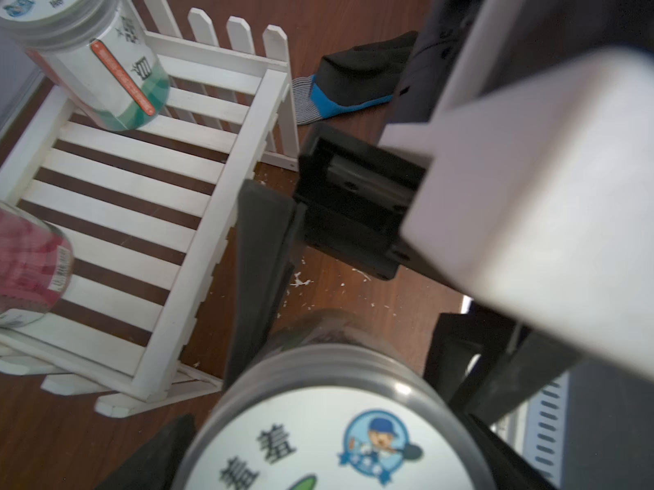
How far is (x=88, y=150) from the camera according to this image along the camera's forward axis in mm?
258

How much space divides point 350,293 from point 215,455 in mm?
291

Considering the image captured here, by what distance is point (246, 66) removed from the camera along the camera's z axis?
0.899 ft

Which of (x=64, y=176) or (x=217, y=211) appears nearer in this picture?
(x=217, y=211)

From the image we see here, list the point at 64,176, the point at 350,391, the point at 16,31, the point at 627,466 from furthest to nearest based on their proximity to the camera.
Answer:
the point at 627,466, the point at 64,176, the point at 16,31, the point at 350,391

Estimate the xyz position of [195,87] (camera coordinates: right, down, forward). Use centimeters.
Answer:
(-13.8, -15.2, 29.4)

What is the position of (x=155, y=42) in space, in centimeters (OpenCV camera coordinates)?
(-17.0, -18.6, 28.0)

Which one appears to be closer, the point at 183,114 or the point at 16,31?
the point at 16,31

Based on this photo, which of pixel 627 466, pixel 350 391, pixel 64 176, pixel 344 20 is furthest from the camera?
pixel 344 20

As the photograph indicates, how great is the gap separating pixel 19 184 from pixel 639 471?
2.104 ft

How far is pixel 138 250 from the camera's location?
0.733 ft

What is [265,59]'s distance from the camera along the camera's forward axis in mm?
265

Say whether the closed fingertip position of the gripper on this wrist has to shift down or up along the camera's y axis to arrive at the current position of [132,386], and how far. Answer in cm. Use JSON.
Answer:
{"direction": "down", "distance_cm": 3.1}

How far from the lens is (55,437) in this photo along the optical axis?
283mm

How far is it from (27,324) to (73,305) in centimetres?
2.8

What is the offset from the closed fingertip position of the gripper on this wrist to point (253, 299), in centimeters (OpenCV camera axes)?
(-2.2, -3.9, 0.4)

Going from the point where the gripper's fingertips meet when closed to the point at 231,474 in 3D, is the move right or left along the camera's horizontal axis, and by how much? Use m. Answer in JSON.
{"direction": "left", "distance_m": 0.017}

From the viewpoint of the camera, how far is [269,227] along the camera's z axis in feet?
0.302

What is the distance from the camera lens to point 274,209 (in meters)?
0.091

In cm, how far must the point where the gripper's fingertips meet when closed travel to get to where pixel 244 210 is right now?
7.2

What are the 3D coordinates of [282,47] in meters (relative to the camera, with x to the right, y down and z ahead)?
(-0.040, -0.161, 0.254)

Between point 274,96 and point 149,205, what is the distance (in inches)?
5.70

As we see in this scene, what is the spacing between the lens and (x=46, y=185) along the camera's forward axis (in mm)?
241

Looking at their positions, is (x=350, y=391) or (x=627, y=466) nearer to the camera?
(x=350, y=391)

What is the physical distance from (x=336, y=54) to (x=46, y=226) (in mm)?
423

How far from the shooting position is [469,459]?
60mm
